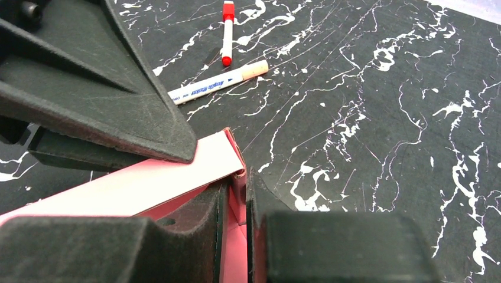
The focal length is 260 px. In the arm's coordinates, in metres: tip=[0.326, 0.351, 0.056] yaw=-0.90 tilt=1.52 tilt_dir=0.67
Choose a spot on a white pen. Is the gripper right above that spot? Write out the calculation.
White pen: at (197, 89)
Going straight down, the gripper lands at: (237, 174)
Gap right in the image: about -0.038 m
Gap up in the image: about 0.102 m
Image right, in the arm's axes = (cos(yaw), sin(yaw)) = (cos(-0.90), sin(-0.90)) = (0.622, -0.783)
Image up, in the arm's axes = (-sin(yaw), cos(yaw)) = (0.783, 0.622)
Move = gap right * image right + gap up * image up = -0.038 * (0.622, -0.783) + 0.102 * (0.783, 0.622) = (0.056, 0.093) m
Target = tip + move = (0.326, 0.351) + (0.056, 0.093) = (0.382, 0.444) m
Length of the move = sqrt(0.056^2 + 0.093^2) = 0.109 m
Lined up (within 0.02 m)? 0.109 >= 0.02, so no
